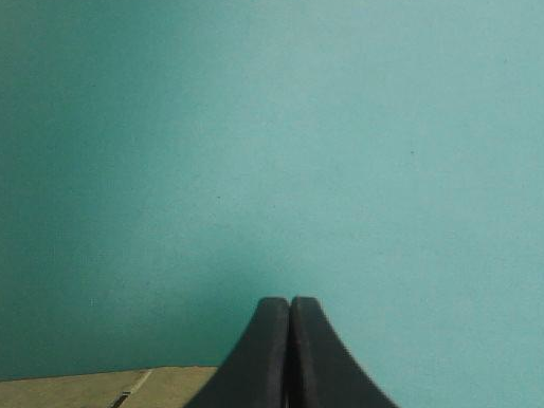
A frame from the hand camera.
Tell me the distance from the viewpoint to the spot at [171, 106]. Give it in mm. 311 mm or so.
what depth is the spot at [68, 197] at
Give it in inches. Around 11.9 in.
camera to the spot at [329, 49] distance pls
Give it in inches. Somewhere near 12.6 in.
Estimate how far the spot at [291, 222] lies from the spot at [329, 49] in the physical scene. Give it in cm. Close to 10.9 cm.
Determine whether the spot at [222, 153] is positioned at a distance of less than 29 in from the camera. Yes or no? Yes
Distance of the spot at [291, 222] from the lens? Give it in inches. Close to 12.1 in.
